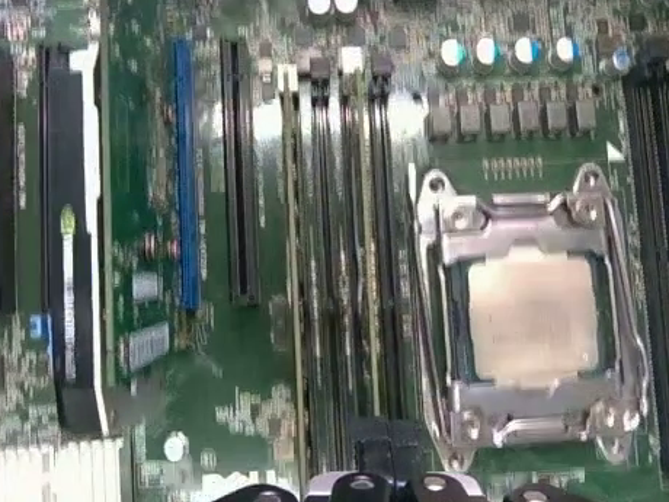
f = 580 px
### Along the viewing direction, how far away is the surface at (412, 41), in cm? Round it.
20 cm

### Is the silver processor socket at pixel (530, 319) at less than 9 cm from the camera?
No

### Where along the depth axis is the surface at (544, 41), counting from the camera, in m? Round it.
0.20 m

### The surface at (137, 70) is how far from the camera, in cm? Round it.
15 cm

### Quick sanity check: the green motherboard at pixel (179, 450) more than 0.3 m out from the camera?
No

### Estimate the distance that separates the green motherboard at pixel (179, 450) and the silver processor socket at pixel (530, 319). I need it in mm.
124 mm

